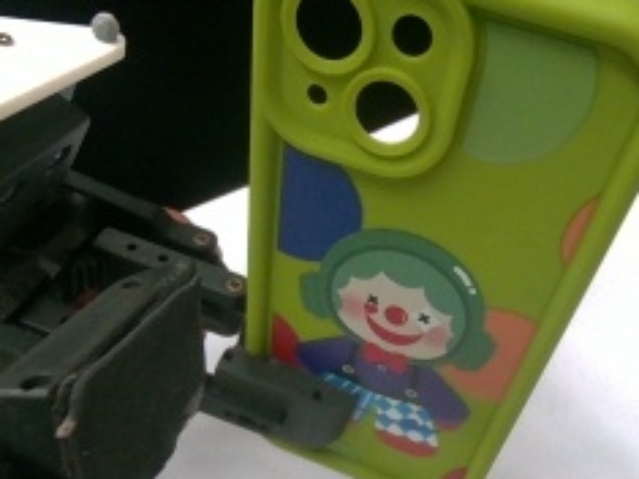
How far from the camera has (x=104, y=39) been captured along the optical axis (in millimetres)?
162

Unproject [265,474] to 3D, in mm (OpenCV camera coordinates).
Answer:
(-24, 106, 267)

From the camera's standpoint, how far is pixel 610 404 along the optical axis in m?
0.252

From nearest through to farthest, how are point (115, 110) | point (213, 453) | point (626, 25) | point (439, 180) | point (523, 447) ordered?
point (626, 25)
point (439, 180)
point (523, 447)
point (213, 453)
point (115, 110)

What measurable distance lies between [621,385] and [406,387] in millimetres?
160

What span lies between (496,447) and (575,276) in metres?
0.064

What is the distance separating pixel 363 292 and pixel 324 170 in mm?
33

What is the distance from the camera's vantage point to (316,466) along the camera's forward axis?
0.264 meters

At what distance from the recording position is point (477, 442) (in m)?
0.157

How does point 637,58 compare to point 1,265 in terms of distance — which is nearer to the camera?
point 637,58

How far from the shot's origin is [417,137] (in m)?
0.110

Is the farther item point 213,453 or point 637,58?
point 213,453

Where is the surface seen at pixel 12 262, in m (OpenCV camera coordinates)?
(-0.083, 0.007, 0.172)

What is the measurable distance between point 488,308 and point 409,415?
0.162ft

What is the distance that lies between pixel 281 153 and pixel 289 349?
0.062 meters

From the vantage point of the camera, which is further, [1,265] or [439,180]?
[1,265]

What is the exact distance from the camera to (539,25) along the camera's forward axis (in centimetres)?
9.2

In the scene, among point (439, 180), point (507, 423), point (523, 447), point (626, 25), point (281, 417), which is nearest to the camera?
point (626, 25)

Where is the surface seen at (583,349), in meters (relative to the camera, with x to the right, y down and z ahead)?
(0.132, 0.055, 0.281)

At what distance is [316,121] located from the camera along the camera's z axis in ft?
0.391

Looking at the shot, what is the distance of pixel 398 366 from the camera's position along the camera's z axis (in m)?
0.151

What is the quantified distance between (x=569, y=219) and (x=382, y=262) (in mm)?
43

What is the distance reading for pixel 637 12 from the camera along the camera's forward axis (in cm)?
8.6
